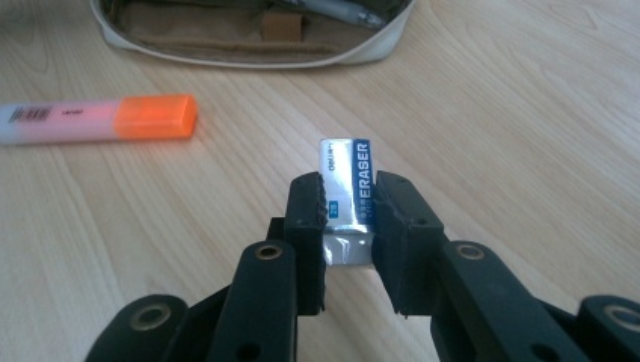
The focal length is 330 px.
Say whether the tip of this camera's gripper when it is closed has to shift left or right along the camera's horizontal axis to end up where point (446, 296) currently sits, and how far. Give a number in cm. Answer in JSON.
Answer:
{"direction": "right", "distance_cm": 1.8}

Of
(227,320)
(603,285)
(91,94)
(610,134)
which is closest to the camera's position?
(227,320)

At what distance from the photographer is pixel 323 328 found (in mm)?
133

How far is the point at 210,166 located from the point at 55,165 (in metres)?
0.09

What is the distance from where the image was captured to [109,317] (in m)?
0.14

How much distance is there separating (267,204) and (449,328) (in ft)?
0.36

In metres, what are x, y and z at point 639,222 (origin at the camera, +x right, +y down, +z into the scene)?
(0.139, 0.018, 0.142)

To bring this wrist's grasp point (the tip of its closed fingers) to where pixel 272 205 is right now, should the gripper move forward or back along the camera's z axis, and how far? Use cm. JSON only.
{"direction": "forward", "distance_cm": 4.8}

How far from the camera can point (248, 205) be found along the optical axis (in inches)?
6.36

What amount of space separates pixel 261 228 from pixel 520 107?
5.89 inches

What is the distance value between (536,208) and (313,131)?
0.11m

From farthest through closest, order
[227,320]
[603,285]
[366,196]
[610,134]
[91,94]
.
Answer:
1. [91,94]
2. [610,134]
3. [603,285]
4. [366,196]
5. [227,320]

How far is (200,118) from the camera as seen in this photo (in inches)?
7.50

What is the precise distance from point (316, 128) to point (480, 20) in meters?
0.13

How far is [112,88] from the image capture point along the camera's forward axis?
20.9cm

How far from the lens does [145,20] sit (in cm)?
22.4

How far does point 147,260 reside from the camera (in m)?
0.15

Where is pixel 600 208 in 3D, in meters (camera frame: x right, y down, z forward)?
(0.126, 0.013, 0.146)

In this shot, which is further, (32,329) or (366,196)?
(32,329)

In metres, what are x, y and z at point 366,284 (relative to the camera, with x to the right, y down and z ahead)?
(0.020, 0.044, 0.140)

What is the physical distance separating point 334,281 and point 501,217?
8.1cm

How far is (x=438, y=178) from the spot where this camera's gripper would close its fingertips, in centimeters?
6.9

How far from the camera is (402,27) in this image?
196 mm

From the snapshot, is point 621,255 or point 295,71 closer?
point 621,255

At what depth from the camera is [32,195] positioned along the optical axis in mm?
175

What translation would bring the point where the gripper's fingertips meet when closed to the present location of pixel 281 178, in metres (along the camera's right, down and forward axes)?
(-0.028, -0.007, 0.055)

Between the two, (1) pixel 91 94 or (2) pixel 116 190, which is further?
(1) pixel 91 94
